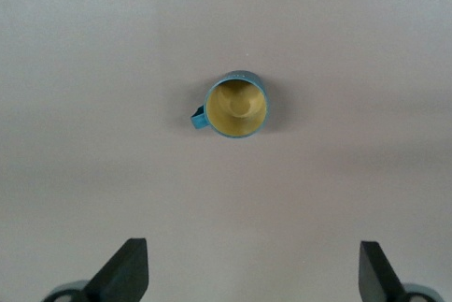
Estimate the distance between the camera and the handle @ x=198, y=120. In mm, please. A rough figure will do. 486
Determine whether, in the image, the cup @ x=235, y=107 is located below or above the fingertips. above
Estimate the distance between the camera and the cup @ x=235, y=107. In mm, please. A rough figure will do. 562
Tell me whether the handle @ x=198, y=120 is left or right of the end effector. left
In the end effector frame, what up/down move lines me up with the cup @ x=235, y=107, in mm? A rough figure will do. 29 up
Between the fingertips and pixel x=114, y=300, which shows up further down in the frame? pixel x=114, y=300
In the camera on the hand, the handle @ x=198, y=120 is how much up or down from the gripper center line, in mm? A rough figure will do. 18 up
